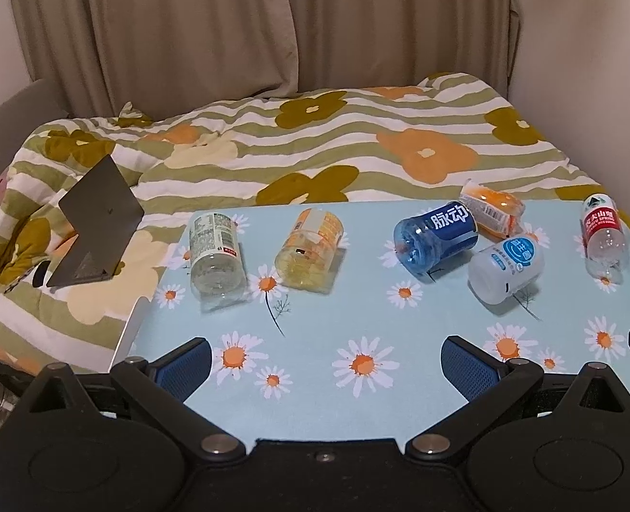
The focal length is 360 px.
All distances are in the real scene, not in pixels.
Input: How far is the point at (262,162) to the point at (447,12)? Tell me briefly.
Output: 1.102 m or so.
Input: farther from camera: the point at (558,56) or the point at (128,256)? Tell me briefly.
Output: The point at (558,56), by depth.
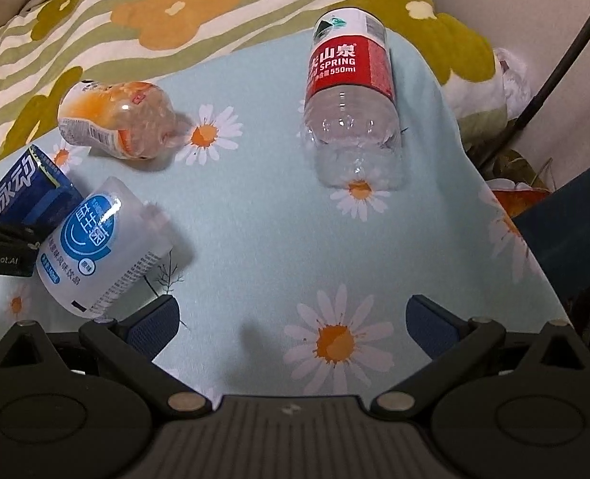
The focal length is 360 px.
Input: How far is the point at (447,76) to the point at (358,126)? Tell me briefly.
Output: 0.259 m or so.
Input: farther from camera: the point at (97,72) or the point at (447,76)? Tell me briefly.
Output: The point at (97,72), by depth.
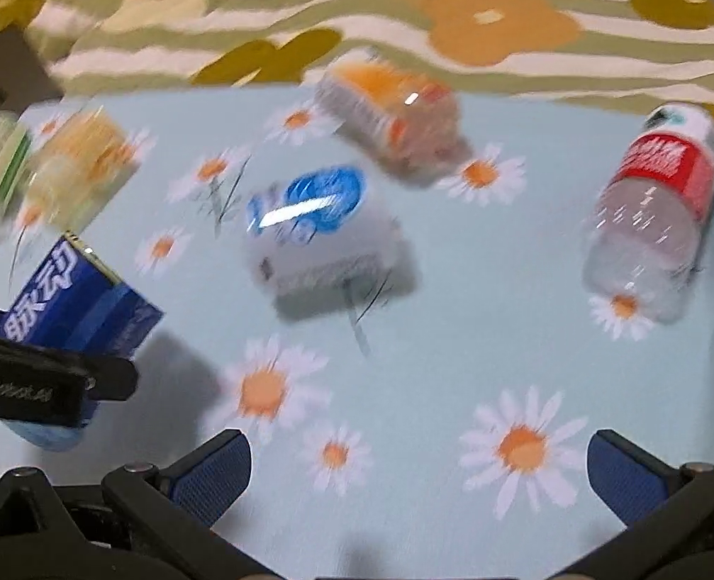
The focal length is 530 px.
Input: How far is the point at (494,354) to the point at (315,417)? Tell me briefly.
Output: 0.097 m or so.
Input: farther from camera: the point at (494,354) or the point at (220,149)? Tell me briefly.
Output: The point at (220,149), by depth.
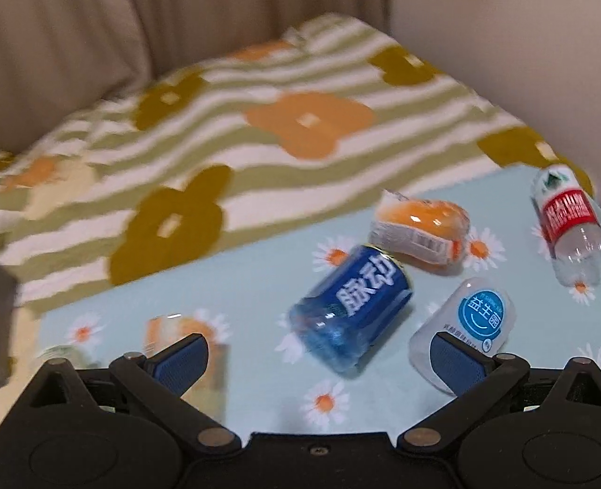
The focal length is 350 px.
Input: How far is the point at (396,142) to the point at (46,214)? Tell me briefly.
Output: 0.856 m or so.
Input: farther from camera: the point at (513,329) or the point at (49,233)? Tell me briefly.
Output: The point at (49,233), by depth.
